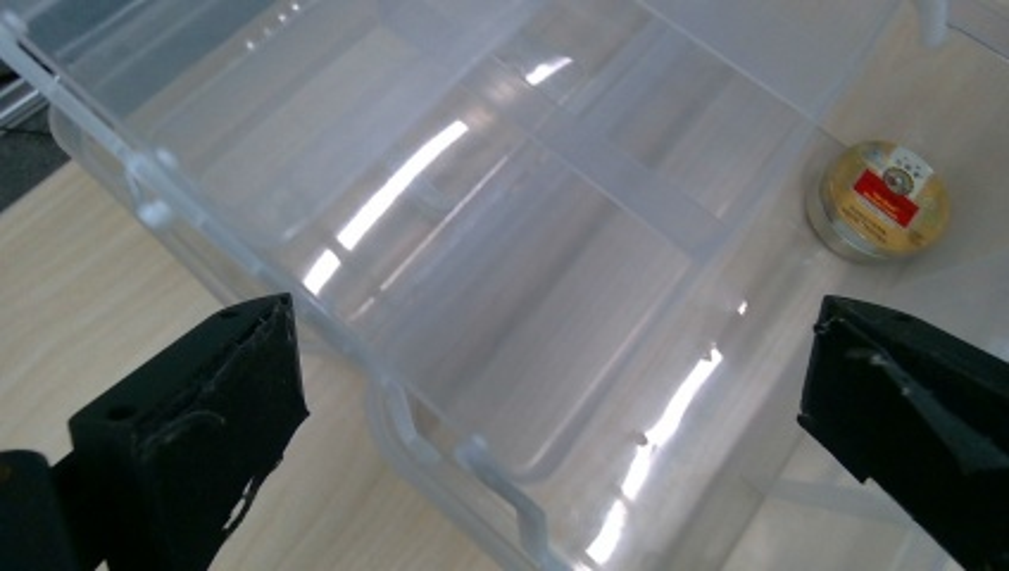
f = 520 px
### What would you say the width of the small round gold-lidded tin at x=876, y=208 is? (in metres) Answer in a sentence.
A gripper closing on the small round gold-lidded tin at x=876, y=208 needs an opening of about 0.071 metres.

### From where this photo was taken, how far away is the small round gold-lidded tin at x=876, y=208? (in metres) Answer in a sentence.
The small round gold-lidded tin at x=876, y=208 has a depth from the camera of 0.286 metres.

